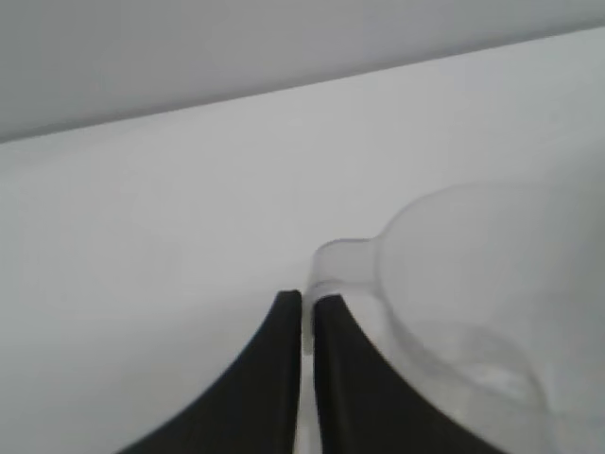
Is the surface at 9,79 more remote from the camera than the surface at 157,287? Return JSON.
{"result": true}
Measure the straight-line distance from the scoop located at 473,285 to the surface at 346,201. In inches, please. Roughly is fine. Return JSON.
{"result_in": 3}
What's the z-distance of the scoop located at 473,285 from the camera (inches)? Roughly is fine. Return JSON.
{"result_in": 8}
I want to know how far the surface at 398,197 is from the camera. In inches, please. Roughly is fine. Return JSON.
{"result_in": 10}
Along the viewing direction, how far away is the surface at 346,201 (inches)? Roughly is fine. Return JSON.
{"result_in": 10}
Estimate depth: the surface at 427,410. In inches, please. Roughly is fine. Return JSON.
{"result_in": 3}
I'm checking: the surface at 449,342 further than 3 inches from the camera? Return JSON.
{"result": true}
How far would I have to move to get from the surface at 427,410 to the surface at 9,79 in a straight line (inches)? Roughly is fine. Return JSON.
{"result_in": 14}
